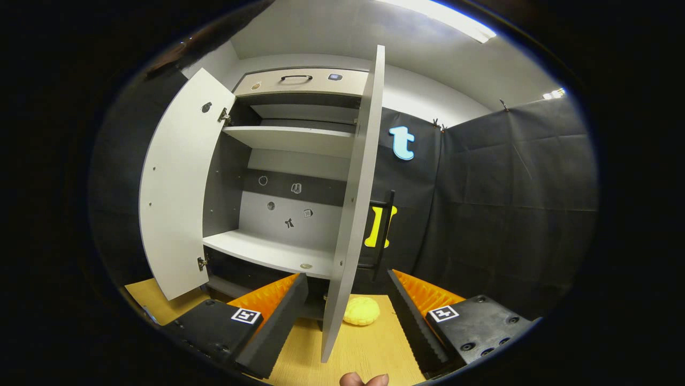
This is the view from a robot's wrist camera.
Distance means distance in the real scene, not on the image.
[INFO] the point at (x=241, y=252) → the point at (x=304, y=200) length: 38 centimeters
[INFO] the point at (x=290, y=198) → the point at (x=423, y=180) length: 86 centimeters
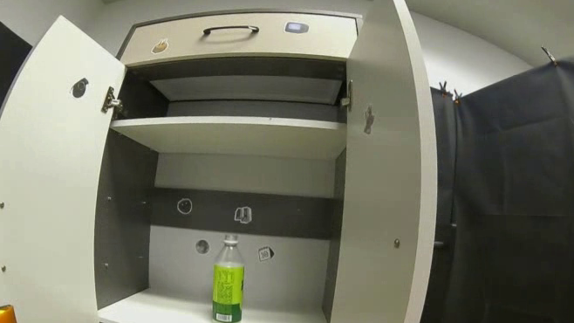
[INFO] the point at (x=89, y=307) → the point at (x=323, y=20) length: 82 centimeters
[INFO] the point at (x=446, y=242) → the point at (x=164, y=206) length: 111 centimeters
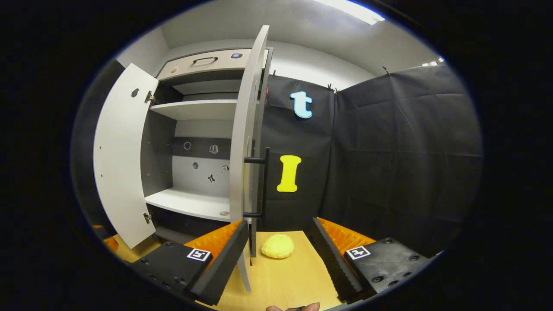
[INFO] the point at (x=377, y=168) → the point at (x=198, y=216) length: 98 centimeters
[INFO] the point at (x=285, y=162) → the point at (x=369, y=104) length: 81 centimeters
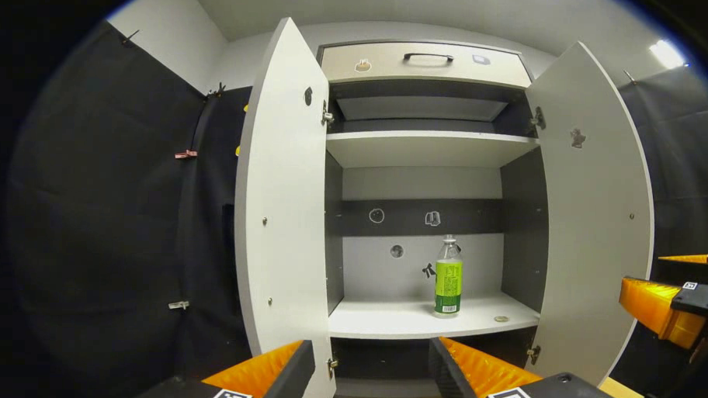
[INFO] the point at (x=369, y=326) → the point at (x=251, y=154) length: 44 centimeters
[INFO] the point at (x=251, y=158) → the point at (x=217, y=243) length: 86 centimeters
